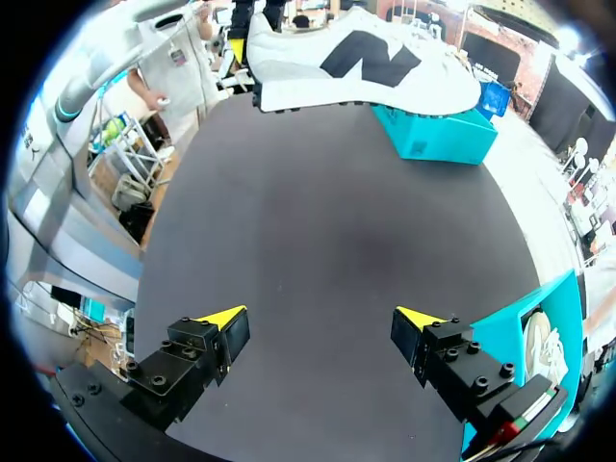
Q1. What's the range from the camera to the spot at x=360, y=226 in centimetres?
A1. 36.7 cm

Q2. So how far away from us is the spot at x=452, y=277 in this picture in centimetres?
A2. 31.3 cm

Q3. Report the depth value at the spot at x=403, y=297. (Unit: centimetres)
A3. 30.3 cm

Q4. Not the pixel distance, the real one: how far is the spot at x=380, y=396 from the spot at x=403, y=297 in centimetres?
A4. 16.6 cm

